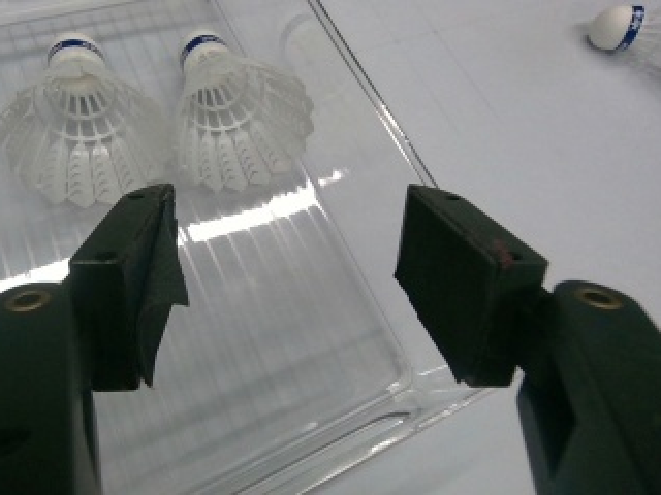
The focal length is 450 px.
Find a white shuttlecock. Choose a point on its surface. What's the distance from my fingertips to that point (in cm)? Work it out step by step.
Where the fingertips would meet: pixel (286, 228), depth ≈ 10.8 cm
White shuttlecock: pixel (81, 139), depth ≈ 21.3 cm
Ahead = object depth − fingertip depth = 21.3 − 10.8 = 10.5 cm
Right of the fingertips ≈ -9.3 cm
Down from the fingertips ≈ -4.7 cm
Total distance = √(ahead² + right² + down²) = √(10.5² + (-9.3)² + (-4.7)²) = 14.8 cm
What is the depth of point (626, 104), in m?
0.285
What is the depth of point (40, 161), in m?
0.207
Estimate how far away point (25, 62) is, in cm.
22.9
